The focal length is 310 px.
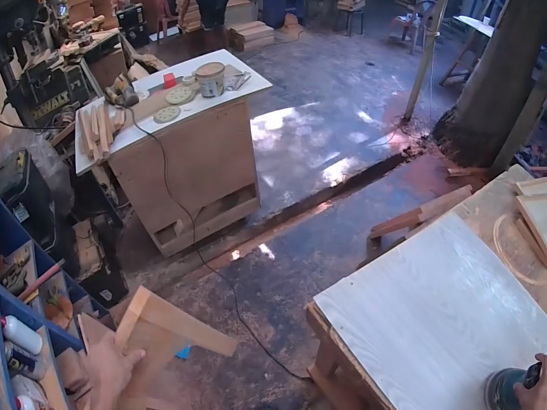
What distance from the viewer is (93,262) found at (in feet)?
4.36

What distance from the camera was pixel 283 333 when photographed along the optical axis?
1.48 meters

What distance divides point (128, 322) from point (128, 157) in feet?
2.71

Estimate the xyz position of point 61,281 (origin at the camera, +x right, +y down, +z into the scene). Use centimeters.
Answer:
(-95.2, 29.4, 111.7)

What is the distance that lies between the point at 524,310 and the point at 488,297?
0.404 feet

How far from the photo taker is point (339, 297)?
63.8cm

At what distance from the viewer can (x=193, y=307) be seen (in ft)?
5.17

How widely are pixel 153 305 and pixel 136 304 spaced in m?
0.03

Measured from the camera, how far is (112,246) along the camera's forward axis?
1.71 metres

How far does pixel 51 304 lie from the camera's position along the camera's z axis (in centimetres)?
99.4

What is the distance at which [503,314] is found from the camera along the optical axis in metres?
0.57

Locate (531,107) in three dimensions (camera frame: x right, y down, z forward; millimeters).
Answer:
(1763, -769, 1587)

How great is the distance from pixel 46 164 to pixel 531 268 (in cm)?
196.4

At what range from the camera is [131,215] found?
78.14 inches

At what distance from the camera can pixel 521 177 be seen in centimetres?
90.0

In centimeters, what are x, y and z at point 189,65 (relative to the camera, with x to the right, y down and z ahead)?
(-44.5, -70.7, 144.5)

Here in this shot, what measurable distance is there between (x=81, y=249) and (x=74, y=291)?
0.795ft
